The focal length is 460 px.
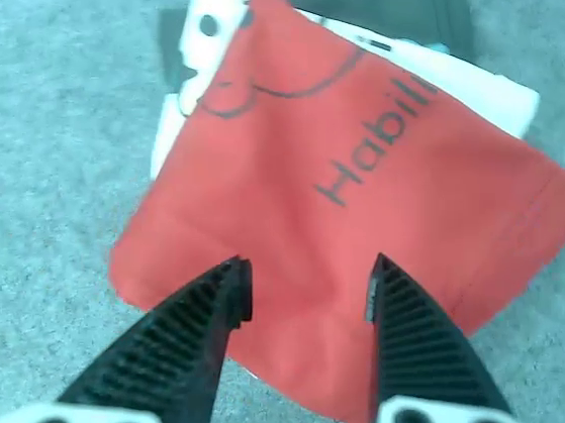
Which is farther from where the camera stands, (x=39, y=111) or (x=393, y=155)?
(x=39, y=111)

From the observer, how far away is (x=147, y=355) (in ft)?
0.307

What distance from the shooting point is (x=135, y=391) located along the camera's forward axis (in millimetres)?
86

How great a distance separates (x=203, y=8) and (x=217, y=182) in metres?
0.086

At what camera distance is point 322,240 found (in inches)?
7.93

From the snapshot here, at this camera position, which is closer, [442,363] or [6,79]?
[442,363]

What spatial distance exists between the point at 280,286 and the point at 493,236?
3.72 inches

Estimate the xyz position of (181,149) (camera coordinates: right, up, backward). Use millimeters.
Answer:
(-44, 27, -199)

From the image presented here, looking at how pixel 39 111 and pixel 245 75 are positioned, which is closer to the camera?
pixel 245 75

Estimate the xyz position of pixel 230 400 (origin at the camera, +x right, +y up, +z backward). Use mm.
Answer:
(-32, -118, -287)

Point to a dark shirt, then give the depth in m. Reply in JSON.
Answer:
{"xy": [367, 13], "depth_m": 0.246}

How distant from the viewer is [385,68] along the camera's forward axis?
0.655 ft

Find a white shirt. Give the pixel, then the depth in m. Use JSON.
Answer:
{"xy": [180, 124], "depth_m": 0.221}

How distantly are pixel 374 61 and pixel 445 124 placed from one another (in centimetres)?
4.1

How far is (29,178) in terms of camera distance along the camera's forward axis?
0.877ft

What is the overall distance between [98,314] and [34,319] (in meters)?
0.038

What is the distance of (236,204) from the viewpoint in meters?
0.197

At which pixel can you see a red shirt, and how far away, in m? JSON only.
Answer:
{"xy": [346, 245], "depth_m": 0.200}

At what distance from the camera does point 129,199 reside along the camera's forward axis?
0.271 meters

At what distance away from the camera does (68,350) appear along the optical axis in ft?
0.917
